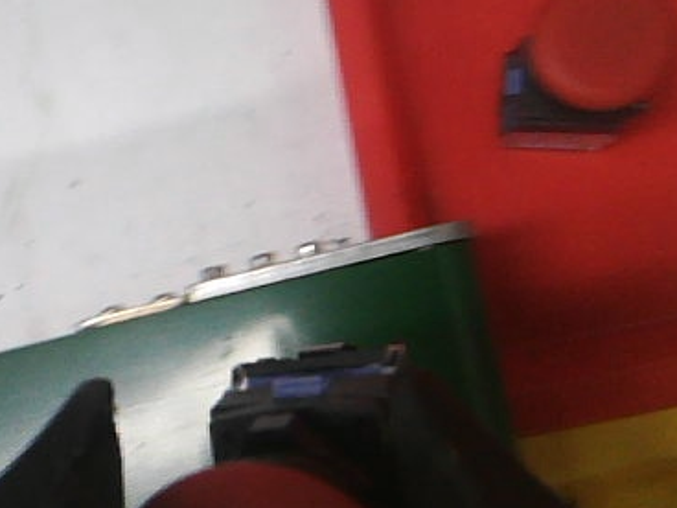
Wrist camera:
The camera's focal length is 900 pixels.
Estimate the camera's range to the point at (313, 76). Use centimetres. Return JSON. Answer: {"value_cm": 32.8}
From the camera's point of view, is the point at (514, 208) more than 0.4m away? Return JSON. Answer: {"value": false}
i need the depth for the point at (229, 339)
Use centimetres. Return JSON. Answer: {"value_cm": 24.6}
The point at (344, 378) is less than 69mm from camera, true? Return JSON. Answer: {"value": false}
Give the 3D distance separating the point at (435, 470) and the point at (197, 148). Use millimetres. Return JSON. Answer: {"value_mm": 244}
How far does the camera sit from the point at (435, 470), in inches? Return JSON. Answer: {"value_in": 3.8}
